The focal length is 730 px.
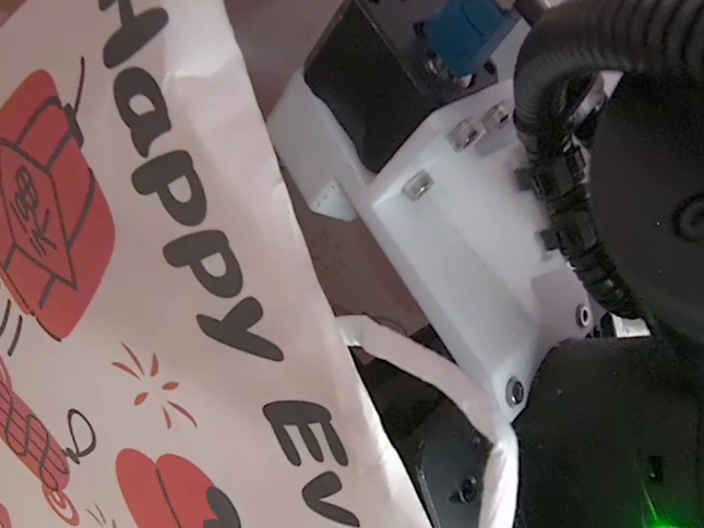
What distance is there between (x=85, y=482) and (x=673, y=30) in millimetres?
182

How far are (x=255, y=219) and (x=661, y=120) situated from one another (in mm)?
61

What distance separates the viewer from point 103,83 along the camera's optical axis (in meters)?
0.133

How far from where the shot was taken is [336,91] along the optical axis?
0.174 meters

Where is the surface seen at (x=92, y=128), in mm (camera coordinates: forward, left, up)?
(138, 45, 22)

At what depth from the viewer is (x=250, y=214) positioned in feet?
0.389

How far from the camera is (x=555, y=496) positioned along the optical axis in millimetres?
158

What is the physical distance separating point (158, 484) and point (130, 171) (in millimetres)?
78

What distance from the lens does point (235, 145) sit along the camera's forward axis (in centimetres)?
11.9

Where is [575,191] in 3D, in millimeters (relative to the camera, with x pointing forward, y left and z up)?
(162, -50, 14)

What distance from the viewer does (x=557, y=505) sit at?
15.7 centimetres

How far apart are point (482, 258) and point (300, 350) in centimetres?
6.9

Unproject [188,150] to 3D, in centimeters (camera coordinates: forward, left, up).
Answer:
(12.2, 2.5, 1.6)

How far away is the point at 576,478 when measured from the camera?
154 mm

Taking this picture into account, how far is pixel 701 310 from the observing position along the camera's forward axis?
7.5 cm

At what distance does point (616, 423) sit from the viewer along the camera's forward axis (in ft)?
0.494
